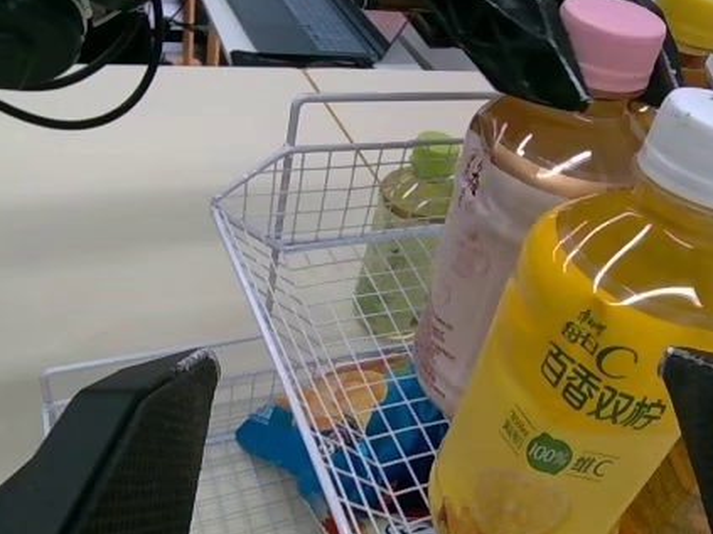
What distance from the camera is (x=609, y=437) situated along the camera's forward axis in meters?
0.168

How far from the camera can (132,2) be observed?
0.325m

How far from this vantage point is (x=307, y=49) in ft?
3.891

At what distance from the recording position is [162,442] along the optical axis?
0.259 ft

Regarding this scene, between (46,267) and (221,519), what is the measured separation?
247mm

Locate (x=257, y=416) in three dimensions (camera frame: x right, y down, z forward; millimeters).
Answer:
(-59, 90, 391)

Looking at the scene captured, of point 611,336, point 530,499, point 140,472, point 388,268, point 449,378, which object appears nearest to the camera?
point 140,472

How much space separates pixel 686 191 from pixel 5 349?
1.396ft

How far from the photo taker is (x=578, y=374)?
16.2 cm

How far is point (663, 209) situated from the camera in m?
0.151

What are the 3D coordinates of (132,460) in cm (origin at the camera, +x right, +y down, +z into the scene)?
(-2.4, 2.1, 7.0)

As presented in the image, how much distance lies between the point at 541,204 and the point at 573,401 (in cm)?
6.5

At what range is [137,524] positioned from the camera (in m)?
0.072

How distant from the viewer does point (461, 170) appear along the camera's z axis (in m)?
0.229

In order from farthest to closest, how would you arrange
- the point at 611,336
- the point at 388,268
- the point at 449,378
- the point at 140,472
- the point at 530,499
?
the point at 388,268 > the point at 449,378 > the point at 530,499 > the point at 611,336 > the point at 140,472

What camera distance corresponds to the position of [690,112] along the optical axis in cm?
14.0

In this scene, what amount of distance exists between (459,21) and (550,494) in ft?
0.481

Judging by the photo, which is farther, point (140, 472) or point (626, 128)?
point (626, 128)

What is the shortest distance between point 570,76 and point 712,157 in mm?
56

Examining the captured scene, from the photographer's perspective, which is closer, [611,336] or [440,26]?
[611,336]

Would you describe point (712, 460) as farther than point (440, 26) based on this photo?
No

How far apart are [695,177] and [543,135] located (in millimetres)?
68

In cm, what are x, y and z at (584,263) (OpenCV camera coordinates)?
(5.5, -0.1, 15.8)
